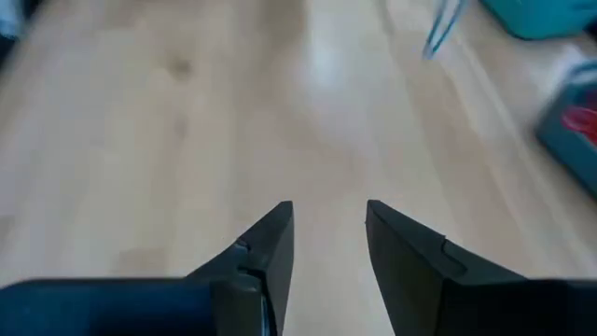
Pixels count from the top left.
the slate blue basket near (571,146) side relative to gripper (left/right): Right
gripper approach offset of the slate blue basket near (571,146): 15.2 centimeters
